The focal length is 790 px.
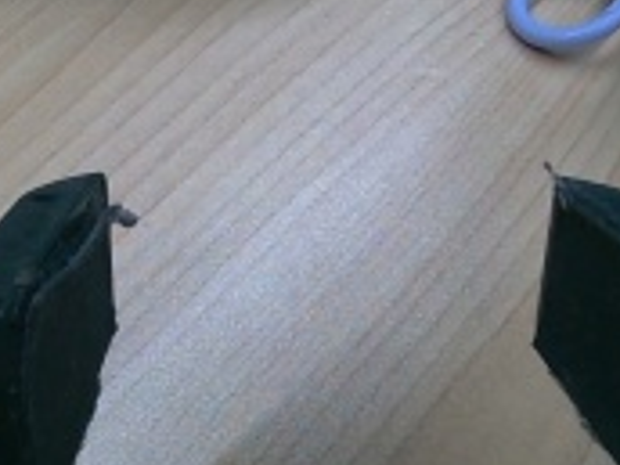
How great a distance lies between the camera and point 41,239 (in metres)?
0.081

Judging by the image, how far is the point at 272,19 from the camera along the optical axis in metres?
0.179

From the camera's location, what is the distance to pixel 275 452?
130mm

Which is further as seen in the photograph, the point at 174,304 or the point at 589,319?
the point at 174,304

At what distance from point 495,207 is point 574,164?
1.9cm

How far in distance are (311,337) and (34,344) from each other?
7.3cm

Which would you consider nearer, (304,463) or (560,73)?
(304,463)

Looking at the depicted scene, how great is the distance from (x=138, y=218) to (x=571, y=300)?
89 mm

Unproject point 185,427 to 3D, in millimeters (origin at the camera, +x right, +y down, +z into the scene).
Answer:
(-21, 33, 133)

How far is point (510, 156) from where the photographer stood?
6.17 inches

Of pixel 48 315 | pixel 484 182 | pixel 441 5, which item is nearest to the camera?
pixel 48 315

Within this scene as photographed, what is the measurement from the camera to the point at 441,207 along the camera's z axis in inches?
5.99

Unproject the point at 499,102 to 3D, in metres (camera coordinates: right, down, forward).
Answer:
(0.039, -0.027, 0.164)

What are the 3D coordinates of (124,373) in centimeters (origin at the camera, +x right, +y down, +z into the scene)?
(-3.3, 2.5, 13.8)

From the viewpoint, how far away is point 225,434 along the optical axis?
0.434 ft

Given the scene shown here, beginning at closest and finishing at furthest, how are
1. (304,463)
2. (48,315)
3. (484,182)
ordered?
(48,315)
(304,463)
(484,182)

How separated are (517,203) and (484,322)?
26 mm

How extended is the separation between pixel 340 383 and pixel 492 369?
26 millimetres

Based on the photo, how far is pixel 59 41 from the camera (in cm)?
18.0

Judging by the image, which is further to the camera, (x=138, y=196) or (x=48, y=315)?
(x=138, y=196)

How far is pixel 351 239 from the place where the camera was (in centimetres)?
15.0

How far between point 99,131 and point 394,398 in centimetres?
8.4

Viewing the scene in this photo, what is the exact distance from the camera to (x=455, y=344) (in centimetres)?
13.8
